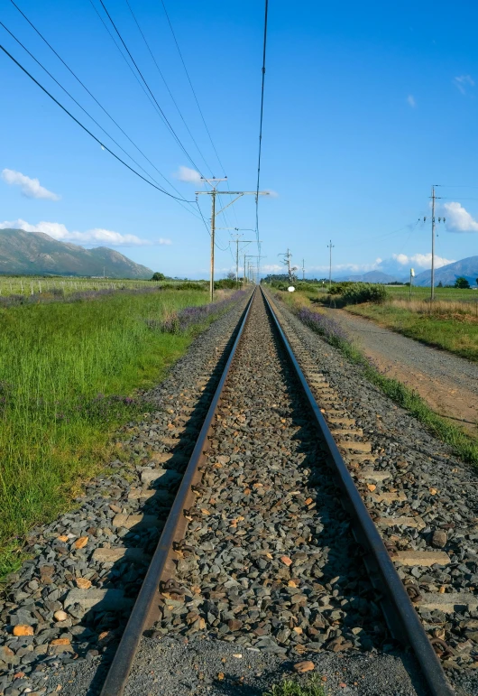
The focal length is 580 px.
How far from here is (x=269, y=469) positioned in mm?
5938

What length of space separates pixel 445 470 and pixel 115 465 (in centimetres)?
347

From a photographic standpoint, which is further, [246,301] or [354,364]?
[246,301]

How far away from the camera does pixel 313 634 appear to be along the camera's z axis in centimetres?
319

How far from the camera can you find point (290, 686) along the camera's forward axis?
8.37 ft

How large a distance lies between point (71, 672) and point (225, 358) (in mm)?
11203

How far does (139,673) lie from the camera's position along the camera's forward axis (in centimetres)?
270

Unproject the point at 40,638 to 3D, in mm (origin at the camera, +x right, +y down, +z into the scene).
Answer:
(-1064, 1553, 3092)

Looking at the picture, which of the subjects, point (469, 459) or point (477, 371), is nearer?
point (469, 459)

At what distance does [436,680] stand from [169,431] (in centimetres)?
515

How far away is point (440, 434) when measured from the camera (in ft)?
25.2

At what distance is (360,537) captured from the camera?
4242 millimetres

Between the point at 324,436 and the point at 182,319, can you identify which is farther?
the point at 182,319

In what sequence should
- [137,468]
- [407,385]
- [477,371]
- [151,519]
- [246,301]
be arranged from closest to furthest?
[151,519] < [137,468] < [407,385] < [477,371] < [246,301]

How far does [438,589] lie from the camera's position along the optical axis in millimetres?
3684

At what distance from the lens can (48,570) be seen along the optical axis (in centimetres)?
387

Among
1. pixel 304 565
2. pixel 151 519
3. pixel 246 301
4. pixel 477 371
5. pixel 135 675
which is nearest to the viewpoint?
pixel 135 675

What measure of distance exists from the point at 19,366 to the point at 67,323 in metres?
6.95

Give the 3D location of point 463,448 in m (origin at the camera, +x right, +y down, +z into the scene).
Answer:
(2.70, 1.21, 6.96)

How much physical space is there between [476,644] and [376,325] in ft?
86.1

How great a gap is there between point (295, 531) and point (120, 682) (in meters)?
2.18

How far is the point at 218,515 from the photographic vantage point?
15.7 ft

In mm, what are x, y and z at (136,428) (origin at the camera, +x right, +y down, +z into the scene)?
(-1331, 1044, 7516)
